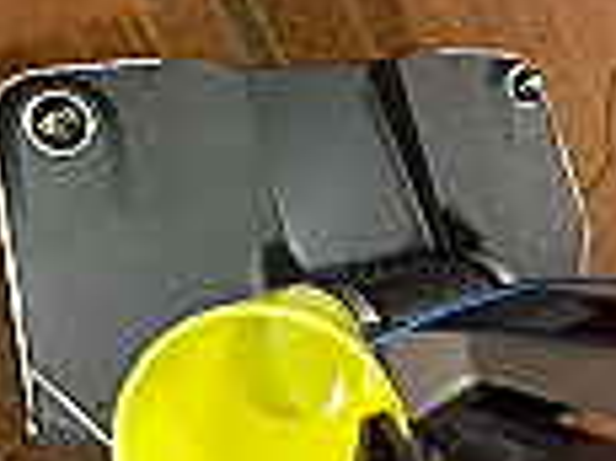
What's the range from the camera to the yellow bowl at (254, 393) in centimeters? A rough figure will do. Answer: 19
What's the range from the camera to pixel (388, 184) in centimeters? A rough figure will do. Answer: 55
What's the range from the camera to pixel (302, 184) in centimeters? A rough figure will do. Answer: 51
